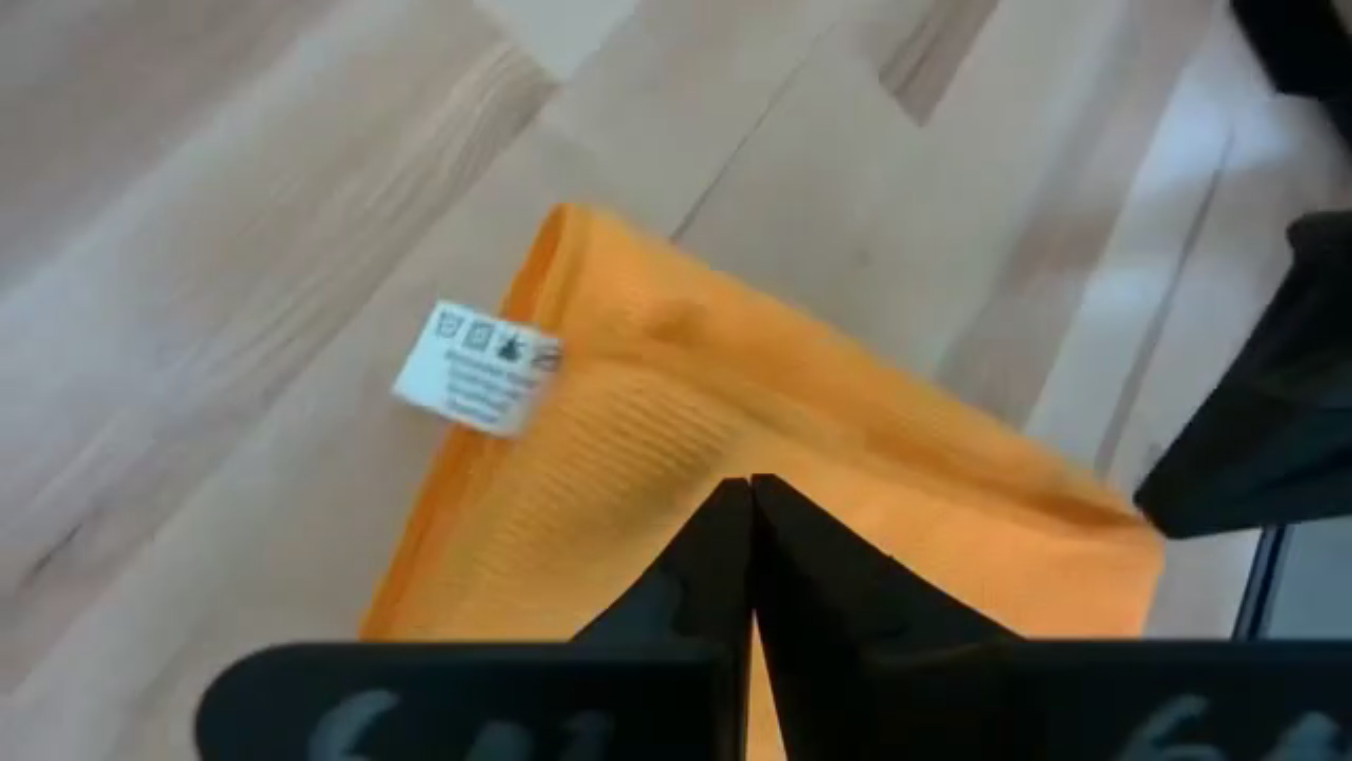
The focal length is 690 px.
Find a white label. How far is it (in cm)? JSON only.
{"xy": [476, 370], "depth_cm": 13.8}
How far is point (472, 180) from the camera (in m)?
0.154
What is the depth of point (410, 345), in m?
0.145
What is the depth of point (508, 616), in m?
0.128
